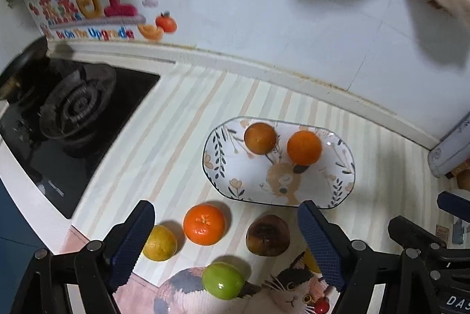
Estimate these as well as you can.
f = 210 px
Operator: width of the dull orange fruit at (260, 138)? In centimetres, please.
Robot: 5.7 centimetres
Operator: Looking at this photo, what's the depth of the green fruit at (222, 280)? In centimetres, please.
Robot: 24.2 centimetres
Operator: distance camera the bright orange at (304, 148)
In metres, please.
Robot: 0.329 metres
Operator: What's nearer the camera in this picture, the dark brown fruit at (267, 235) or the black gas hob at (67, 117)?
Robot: The dark brown fruit
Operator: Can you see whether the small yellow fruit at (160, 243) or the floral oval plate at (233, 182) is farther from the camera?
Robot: The floral oval plate
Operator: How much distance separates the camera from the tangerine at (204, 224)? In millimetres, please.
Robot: 280 millimetres
